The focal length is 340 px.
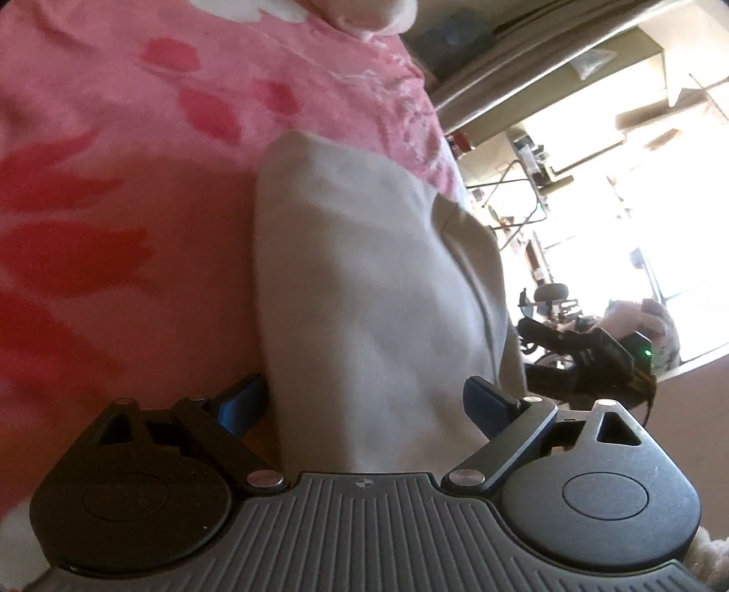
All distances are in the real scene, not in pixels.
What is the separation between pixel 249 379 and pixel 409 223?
0.374 feet

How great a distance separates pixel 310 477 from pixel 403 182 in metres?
0.172

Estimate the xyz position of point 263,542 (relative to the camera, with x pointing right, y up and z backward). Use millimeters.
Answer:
(-17, -40, -45)

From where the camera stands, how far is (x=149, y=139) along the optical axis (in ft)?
0.449

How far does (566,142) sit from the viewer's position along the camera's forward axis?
69.81 inches

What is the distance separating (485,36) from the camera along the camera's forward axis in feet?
3.999

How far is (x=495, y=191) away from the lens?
209.3 cm

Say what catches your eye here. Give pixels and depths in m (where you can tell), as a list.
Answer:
- green light [648, 353]
- pink flowered blanket [137, 205]: 0.126 m

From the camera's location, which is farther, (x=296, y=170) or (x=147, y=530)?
(x=296, y=170)

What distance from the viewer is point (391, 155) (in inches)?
12.57

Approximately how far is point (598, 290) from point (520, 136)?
1515mm

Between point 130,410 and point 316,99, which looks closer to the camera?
point 130,410

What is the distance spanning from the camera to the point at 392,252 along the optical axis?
164 millimetres

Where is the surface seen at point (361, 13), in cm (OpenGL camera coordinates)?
(-0.4, 39.4, -34.6)

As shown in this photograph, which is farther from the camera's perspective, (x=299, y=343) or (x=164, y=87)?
(x=164, y=87)

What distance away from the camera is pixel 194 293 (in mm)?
138

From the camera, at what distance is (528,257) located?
8.962 ft

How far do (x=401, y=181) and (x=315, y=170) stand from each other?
0.061 m
